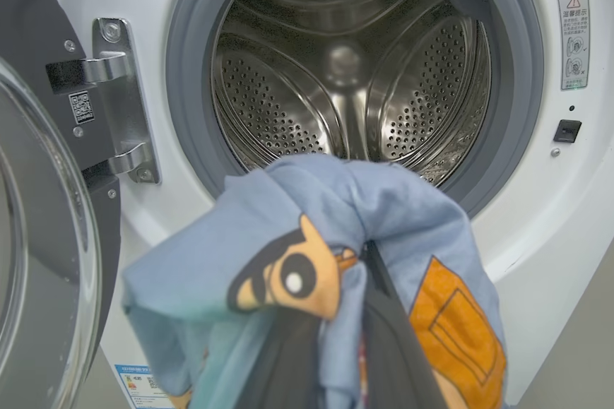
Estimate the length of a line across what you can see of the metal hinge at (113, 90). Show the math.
True size ~ 12.9 cm
Opposite edges: (98, 18), (132, 179)
Size in the image = sqrt((132 - 98)**2 + (179 - 18)**2) = 165 px
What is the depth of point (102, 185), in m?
0.254
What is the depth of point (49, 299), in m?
0.198
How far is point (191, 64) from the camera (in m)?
0.265
